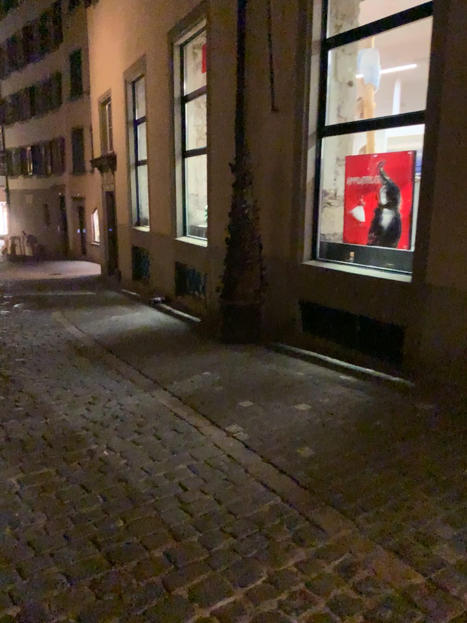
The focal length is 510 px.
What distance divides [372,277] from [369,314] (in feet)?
1.14

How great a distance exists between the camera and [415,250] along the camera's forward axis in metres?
4.38

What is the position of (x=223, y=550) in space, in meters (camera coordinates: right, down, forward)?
(-0.04, 1.06, 2.22)

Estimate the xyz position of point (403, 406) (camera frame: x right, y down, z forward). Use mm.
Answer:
(1245, 739, 3736)

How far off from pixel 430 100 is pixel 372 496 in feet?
10.1

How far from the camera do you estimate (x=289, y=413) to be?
146 inches

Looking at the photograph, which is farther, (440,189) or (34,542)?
(440,189)

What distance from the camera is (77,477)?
9.21 ft

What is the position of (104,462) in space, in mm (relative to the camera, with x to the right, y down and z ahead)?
(-747, 920, 3000)

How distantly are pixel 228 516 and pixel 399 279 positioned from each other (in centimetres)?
286

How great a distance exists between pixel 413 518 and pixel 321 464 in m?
0.65

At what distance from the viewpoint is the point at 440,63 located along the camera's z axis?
3971 millimetres

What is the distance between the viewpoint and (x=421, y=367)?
4.34 m

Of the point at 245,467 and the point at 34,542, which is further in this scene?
the point at 245,467

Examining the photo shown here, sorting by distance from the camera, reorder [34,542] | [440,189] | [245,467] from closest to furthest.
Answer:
1. [34,542]
2. [245,467]
3. [440,189]

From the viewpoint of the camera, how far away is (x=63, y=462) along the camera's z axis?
298 cm

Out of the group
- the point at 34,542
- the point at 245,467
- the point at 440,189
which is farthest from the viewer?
the point at 440,189

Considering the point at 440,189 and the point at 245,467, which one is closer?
the point at 245,467

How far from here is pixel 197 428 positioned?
11.7 feet

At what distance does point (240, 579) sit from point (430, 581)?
75cm

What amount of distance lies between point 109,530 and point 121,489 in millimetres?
379

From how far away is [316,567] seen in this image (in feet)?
6.97

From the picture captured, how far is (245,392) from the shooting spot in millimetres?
4195
